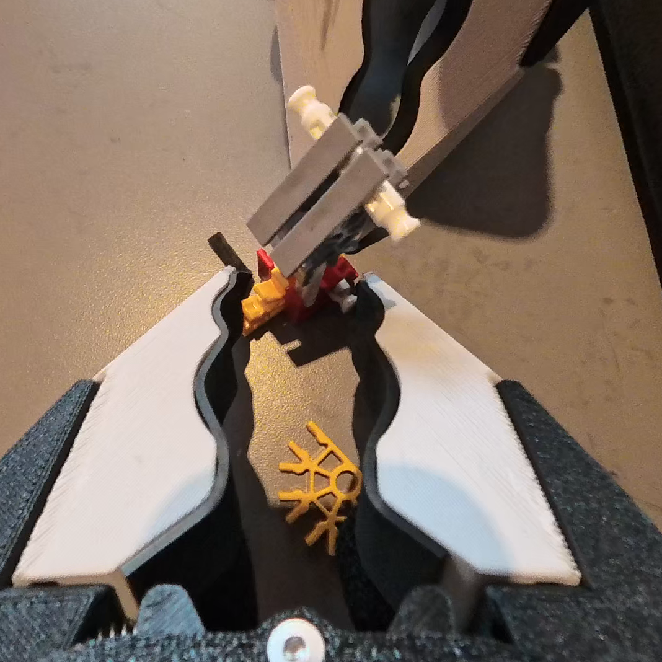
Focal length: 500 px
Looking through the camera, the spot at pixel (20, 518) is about 7 cm away.
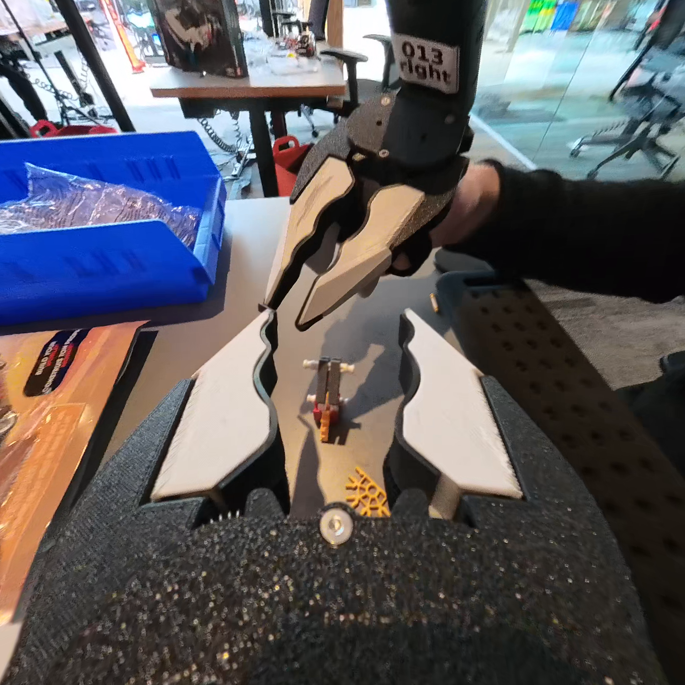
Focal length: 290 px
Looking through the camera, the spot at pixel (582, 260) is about 26 cm away.
